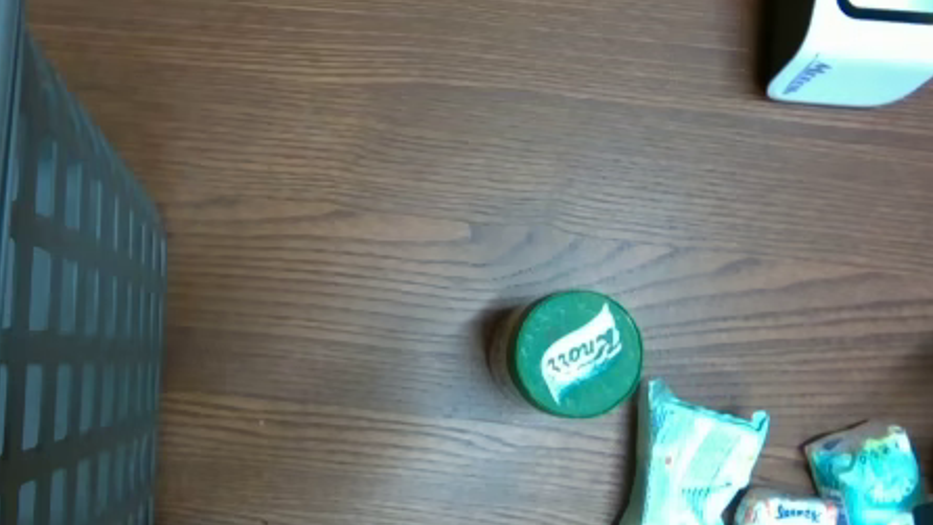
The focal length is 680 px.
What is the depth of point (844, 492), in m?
0.401
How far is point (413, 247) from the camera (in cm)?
42.6
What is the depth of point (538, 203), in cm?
42.9
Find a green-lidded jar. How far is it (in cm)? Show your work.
Position in the image: (565, 348)
Edges: (565, 291), (565, 415)
Size in pixels = 415 - 291 = 124 px
True size ≈ 6.1 cm
Depth = focal length · true size / size in pixels = 680 · 6.1 / 124 = 33.5 cm
